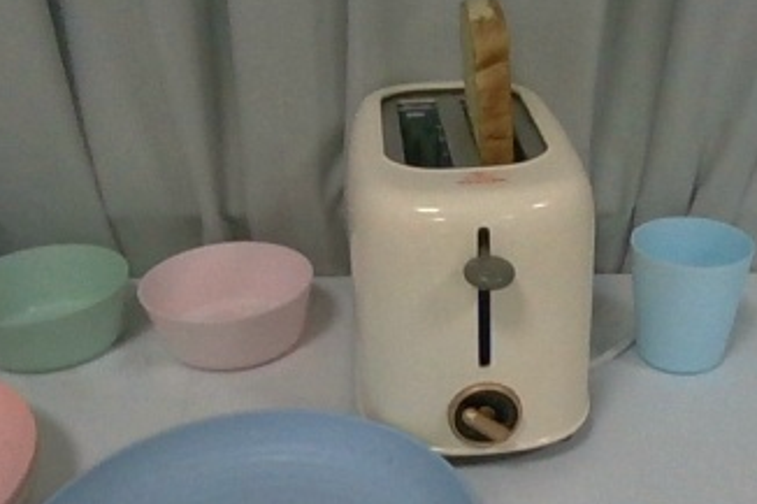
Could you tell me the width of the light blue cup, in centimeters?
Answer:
6.5
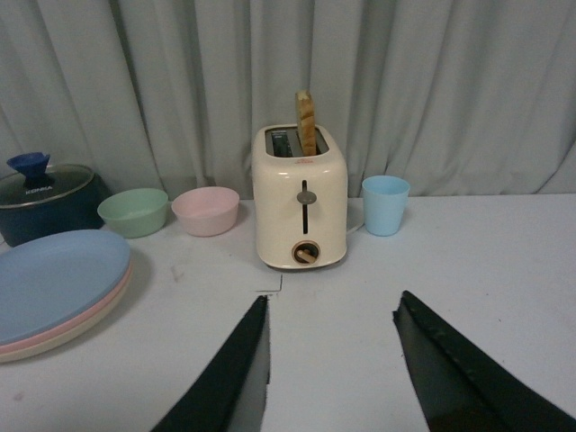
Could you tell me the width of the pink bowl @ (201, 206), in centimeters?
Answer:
11.4
